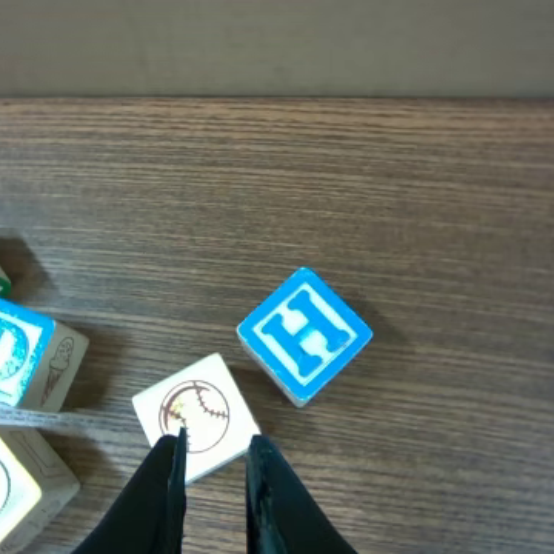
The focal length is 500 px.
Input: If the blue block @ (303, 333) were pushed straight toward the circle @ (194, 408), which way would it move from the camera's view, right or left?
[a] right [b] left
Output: [b]
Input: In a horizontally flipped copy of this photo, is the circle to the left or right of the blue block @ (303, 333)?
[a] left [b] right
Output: [b]
